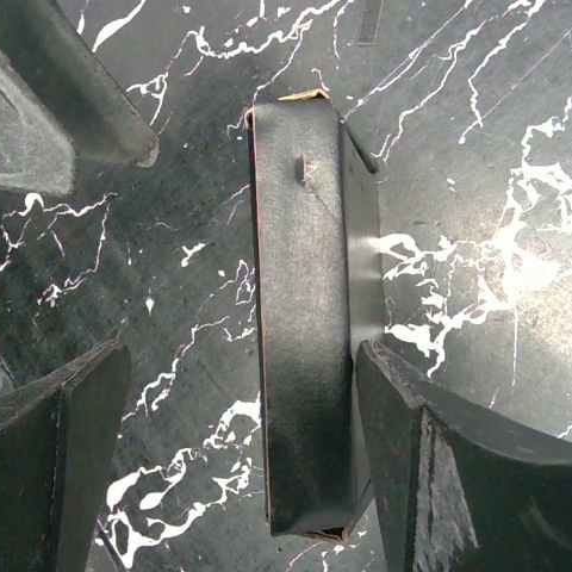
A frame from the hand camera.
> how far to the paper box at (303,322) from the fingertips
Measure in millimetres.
I estimate 21 millimetres.
